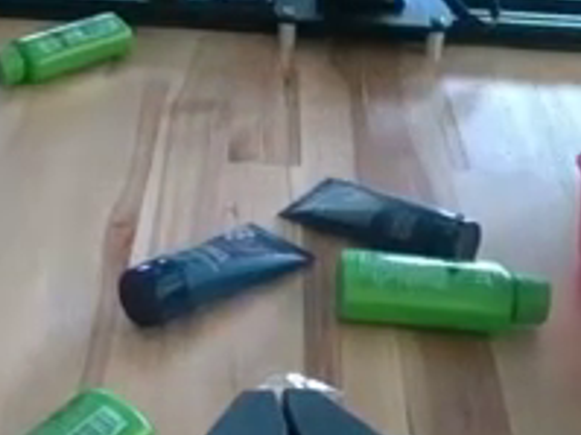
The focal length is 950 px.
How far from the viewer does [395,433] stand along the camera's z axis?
39.6 centimetres

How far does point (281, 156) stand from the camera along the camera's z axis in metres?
0.569

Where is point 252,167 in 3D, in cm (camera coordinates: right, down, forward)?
(-2.4, -2.9, 55.4)

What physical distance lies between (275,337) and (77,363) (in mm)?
92

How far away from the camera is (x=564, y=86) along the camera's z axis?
2.214 feet

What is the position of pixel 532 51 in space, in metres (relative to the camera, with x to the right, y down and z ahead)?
(0.175, -0.121, 0.716)

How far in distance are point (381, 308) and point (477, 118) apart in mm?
227

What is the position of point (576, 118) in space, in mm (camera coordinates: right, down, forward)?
(183, -64, 636)

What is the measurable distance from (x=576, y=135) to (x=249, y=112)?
0.207 metres

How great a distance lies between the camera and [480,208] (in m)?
0.539

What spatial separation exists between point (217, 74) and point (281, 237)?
0.198 m

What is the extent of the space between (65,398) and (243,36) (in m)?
0.375

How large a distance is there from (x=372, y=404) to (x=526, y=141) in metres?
0.259

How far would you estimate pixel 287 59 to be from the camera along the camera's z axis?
2.206 feet

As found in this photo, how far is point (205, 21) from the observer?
70.1 cm

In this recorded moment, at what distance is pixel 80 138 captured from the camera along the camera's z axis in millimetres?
565

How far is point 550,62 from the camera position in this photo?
0.704 metres

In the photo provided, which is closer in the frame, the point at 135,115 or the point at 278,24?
the point at 135,115

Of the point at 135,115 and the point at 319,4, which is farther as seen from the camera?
the point at 319,4

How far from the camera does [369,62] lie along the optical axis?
0.678 meters
